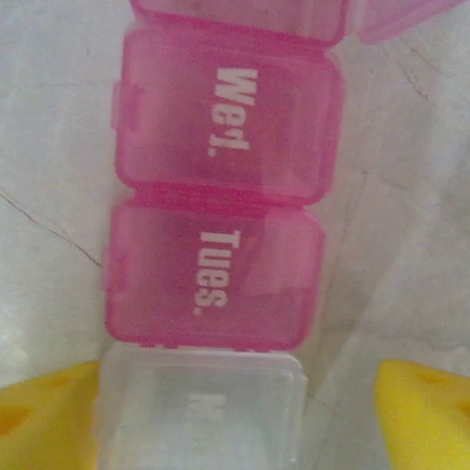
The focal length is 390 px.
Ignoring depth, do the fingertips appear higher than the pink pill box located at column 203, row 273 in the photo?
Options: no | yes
no
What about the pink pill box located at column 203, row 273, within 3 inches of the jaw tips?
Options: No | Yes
Yes
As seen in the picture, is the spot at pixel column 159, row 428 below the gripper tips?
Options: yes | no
yes
